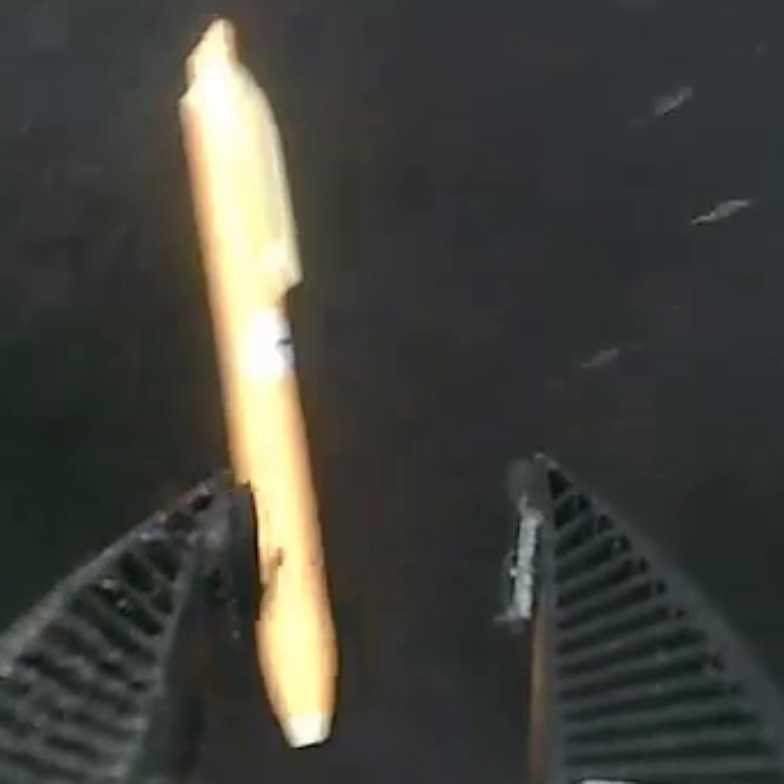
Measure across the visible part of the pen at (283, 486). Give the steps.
Actual span ≈ 15.0 cm
Opposite edges: (216, 22), (320, 741)
Apparent span = sqrt((320 - 216)^2 + (741 - 22)^2) = 726 px
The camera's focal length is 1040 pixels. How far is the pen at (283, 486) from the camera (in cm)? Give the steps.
Depth = focal length * actual span / apparent span = 1040 * 15.0 / 726 = 21.5 cm
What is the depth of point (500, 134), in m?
0.229
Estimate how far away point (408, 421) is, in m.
0.212
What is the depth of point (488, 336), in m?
0.218
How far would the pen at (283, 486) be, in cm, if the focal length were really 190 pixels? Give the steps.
Depth = focal length * actual span / apparent span = 190 * 15.0 / 726 = 3.9 cm
